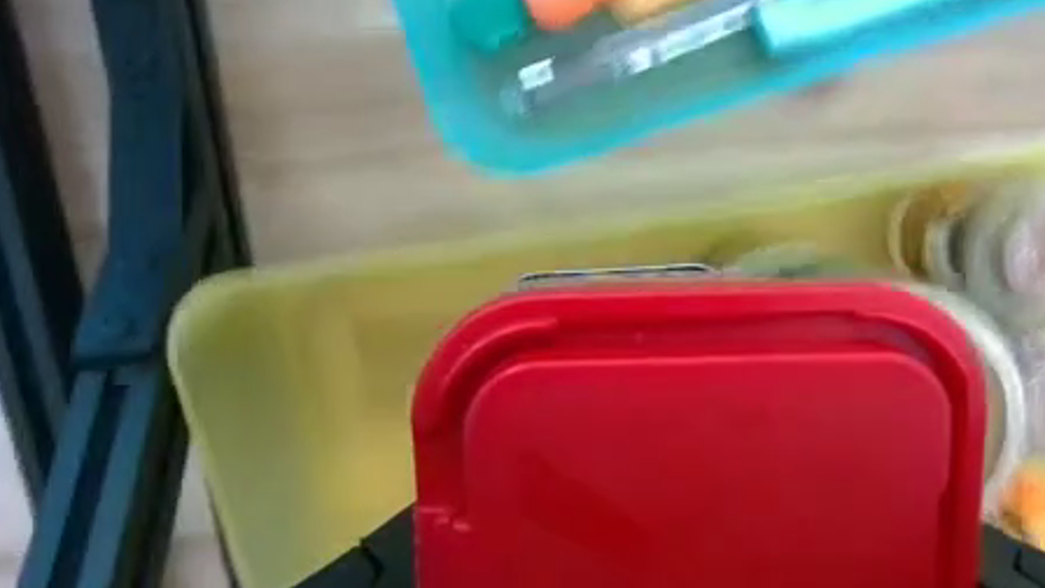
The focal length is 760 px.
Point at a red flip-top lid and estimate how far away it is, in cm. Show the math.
Location: (698, 500)
Opposite edges: (416, 516), (980, 516)
Apparent size = 980 - 416 = 564 px
True size ~ 4.6 cm
Depth = focal length * true size / apparent size = 760 * 4.6 / 564 = 6.2 cm
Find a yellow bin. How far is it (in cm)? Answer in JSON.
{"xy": [290, 362], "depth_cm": 23.9}
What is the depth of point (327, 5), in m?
0.225
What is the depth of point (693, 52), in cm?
22.7
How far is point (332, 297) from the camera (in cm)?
24.5
